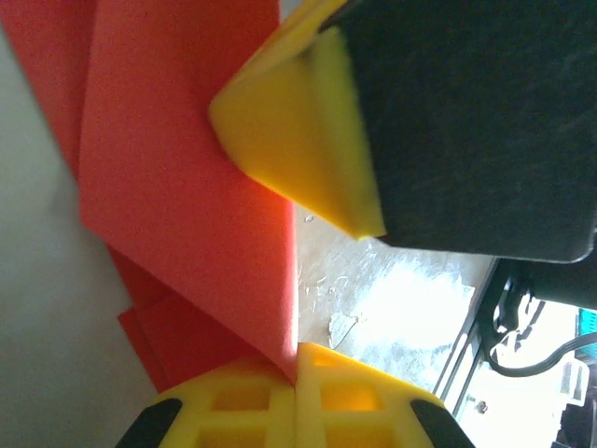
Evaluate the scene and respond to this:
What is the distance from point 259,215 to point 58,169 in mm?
40

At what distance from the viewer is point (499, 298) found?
26.4 centimetres

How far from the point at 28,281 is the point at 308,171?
0.175 feet

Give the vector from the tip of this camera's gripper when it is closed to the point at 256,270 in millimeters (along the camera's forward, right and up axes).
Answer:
(-12, -9, 25)

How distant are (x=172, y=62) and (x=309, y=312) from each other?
8.4 centimetres

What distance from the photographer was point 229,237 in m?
0.08

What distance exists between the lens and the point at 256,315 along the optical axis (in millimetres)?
82

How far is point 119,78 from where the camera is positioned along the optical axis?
0.229ft

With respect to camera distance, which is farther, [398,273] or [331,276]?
[398,273]

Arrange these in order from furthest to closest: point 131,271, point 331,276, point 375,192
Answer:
point 331,276 → point 131,271 → point 375,192

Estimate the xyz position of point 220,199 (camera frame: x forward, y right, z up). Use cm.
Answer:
(7.8, -1.5, 0.6)

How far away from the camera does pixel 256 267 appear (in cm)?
8.2

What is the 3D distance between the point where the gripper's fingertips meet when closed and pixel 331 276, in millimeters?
42

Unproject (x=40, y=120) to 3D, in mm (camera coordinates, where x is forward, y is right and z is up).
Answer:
(64, -44, 19)

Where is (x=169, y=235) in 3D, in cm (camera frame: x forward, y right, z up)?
(7.5, -2.5, -0.2)

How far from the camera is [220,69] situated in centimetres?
7.8

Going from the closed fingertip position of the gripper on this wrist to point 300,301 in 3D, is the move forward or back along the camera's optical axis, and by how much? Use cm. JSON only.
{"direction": "forward", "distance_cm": 2.5}

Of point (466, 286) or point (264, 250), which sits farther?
point (466, 286)

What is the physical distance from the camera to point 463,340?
0.24m

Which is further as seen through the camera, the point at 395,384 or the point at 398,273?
the point at 398,273

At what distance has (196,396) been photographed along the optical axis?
6.6 centimetres

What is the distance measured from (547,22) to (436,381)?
0.700ft

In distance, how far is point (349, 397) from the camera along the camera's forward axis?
0.07 meters

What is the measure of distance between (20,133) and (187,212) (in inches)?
1.22

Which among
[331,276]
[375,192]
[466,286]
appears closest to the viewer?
[375,192]

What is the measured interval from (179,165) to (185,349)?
4.2cm

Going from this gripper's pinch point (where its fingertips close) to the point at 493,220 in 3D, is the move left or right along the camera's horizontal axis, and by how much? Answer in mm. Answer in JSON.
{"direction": "right", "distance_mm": 30}
